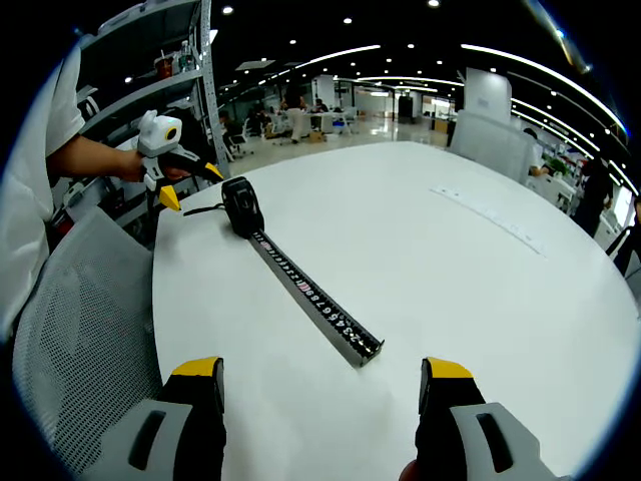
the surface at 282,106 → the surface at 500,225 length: 571.3 cm.
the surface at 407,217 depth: 33.8 cm.
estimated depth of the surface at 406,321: 19.4 cm.
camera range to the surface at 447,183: 46.4 cm.
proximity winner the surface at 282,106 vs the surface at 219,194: The surface at 219,194.
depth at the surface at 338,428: 12.2 cm.
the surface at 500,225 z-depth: 32.2 cm.
